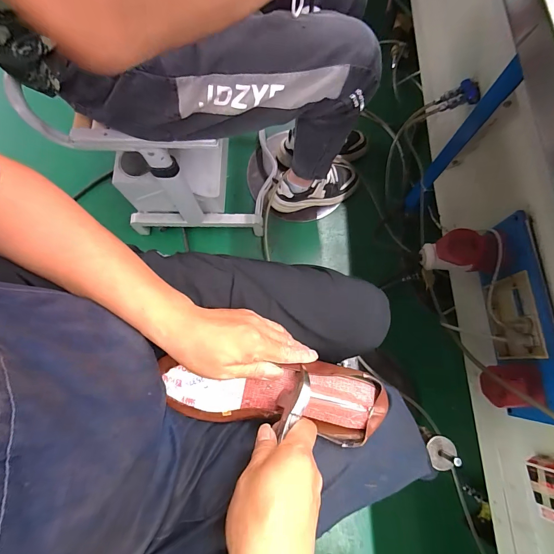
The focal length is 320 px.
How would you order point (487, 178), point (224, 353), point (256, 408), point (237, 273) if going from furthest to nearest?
point (487, 178) → point (237, 273) → point (256, 408) → point (224, 353)

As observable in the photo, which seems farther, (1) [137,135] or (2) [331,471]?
(1) [137,135]

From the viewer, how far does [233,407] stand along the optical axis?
0.36 metres

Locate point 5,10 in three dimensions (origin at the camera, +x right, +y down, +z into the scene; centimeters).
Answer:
(-32.9, -32.6, 41.2)

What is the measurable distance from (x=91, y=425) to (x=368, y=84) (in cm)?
62.1

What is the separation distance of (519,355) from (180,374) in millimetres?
587

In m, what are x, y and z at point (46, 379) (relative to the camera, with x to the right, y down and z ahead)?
(-0.147, 0.066, 0.215)

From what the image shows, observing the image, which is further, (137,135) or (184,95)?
(137,135)

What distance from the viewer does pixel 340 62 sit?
0.53 meters

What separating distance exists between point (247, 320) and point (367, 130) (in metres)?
0.97

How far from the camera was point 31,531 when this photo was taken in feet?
0.57

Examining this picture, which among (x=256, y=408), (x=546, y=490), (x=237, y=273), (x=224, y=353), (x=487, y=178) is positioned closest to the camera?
(x=224, y=353)

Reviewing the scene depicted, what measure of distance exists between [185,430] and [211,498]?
71mm

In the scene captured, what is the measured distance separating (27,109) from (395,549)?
4.336 ft

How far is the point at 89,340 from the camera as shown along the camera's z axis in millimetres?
284

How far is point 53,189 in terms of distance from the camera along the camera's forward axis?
32.6cm

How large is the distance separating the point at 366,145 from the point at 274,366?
2.924ft

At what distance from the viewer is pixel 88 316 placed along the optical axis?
0.990 feet

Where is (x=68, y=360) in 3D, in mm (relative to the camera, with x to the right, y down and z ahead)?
(-152, 62, 246)

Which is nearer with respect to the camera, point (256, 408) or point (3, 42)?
point (256, 408)

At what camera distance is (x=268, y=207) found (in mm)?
1015

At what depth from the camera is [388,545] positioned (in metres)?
0.89

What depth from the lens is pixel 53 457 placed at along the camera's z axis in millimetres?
192
